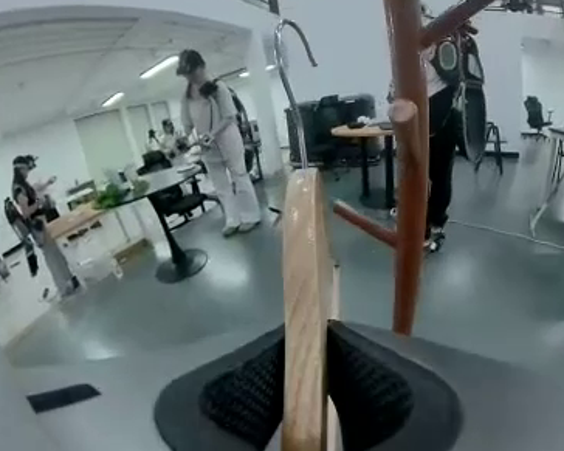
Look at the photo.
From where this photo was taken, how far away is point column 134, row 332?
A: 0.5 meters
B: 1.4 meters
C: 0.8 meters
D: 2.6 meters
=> B
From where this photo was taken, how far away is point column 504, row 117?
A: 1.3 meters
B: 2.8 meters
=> B
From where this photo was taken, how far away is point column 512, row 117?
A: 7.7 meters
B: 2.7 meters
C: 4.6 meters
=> B
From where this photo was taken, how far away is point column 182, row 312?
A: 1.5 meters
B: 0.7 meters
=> A
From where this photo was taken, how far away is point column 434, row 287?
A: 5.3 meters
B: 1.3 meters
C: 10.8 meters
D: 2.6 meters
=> B
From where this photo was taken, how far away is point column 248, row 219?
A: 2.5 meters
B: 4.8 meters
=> A
